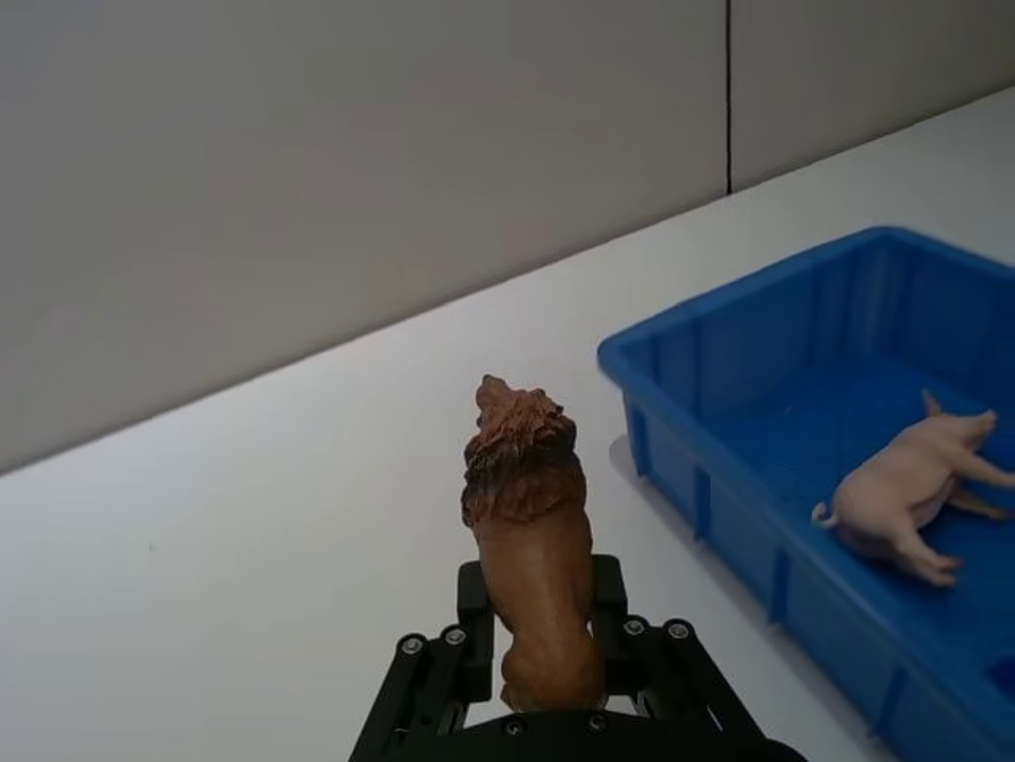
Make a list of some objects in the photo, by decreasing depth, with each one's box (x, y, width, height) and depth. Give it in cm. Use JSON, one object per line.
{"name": "blue plastic bin", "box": [599, 229, 416, 533], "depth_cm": 32.8}
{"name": "pink pig figurine", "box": [812, 391, 203, 196], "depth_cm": 22.8}

